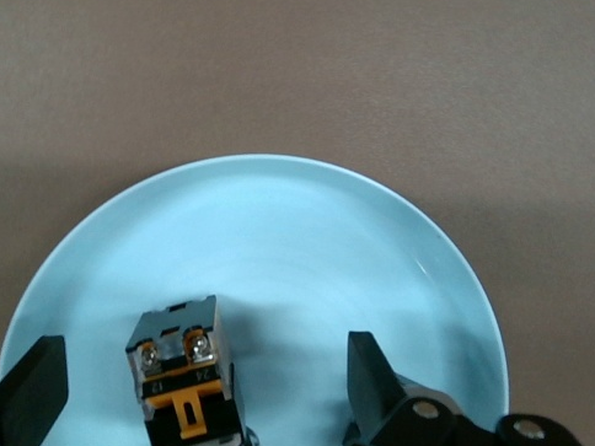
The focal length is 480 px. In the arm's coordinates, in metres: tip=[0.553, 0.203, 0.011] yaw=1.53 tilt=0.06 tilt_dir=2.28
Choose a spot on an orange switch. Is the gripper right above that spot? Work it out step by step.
Orange switch: at (185, 372)
Spot straight below the gripper: (210, 343)
Gap right in the image ≈ -0.008 m
Gap up in the image ≈ -0.004 m
Image right, in the arm's axes = (cos(yaw), sin(yaw)) = (cos(1.53), sin(1.53)) = (0.041, 0.999)
Image up, in the arm's axes = (-sin(yaw), cos(yaw)) = (-0.999, 0.041)
Move = gap right · image right + gap up · image up = -0.008 · (0.041, 0.999) + (-0.004) · (-0.999, 0.041) = (0.004, -0.008) m
Target = tip + move = (0.553, 0.203) + (0.004, -0.008) = (0.557, 0.195) m
Distance to move = √(0.004² + (-0.008)²) = 0.009 m
Lined up (within 0.02 m)? 0.009 < 0.02, so yes
